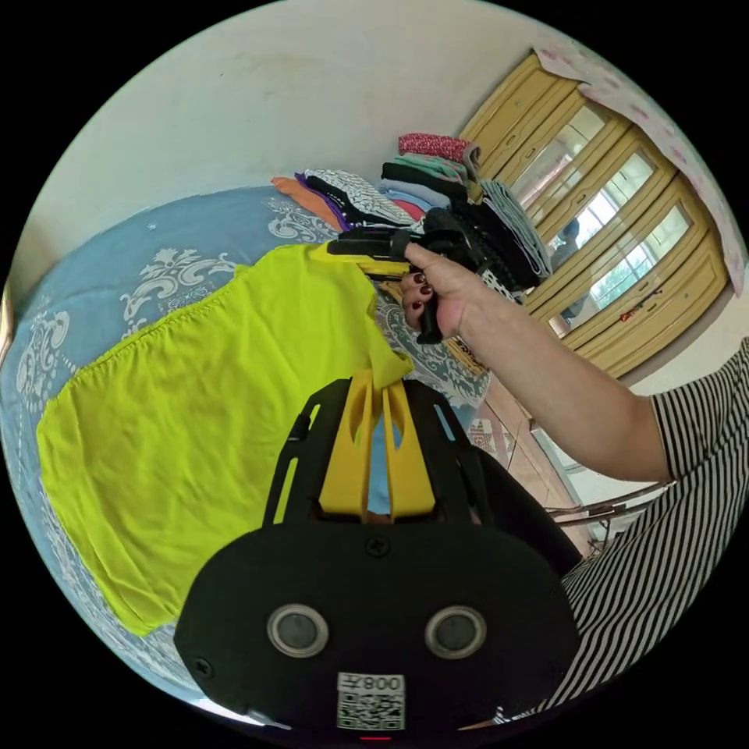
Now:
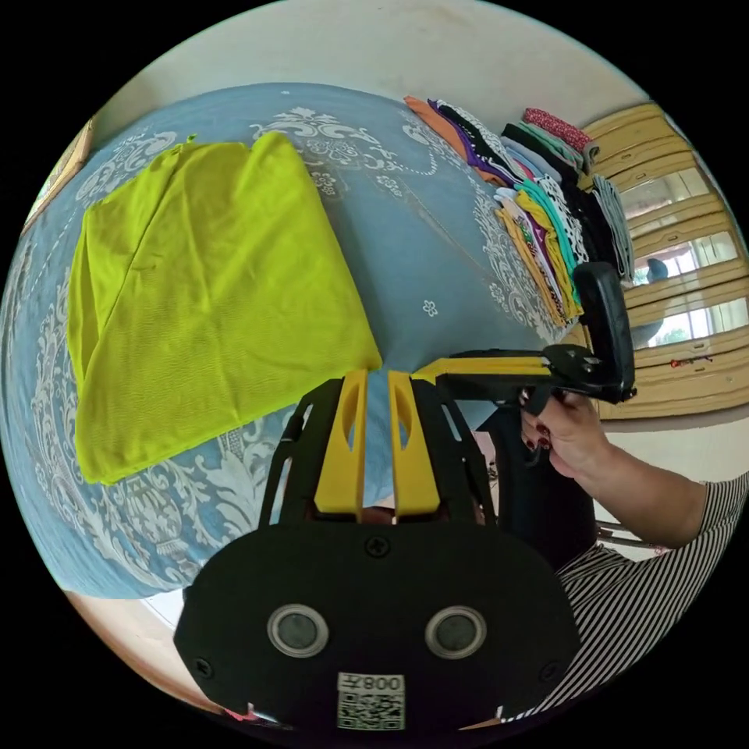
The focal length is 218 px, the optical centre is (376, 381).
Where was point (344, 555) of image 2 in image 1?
on the gripper
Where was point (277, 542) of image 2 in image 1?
on the gripper
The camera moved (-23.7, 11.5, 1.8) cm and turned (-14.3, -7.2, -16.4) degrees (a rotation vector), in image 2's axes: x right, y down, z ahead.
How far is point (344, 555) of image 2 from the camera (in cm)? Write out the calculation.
In image 1: it moves with the camera, so can't triangulate
Estimated depth: about 4.4 cm
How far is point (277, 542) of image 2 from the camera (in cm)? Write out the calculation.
In image 1: it moves with the camera, so can't triangulate
Estimated depth: about 4.6 cm
